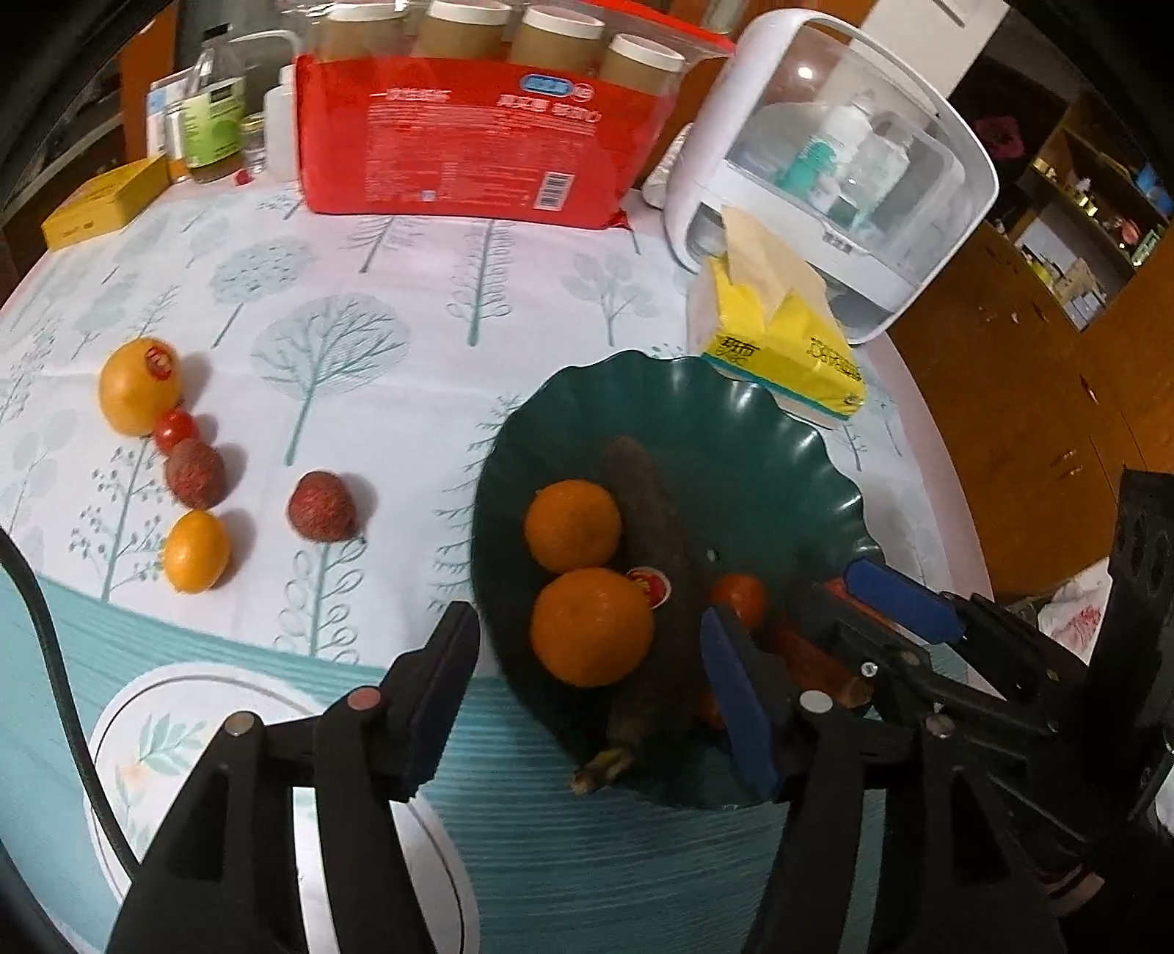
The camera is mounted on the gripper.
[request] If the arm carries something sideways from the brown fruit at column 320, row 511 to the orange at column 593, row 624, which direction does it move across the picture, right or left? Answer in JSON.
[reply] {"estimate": "right"}
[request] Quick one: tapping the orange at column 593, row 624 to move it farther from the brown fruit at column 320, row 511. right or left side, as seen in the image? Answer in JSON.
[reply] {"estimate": "left"}
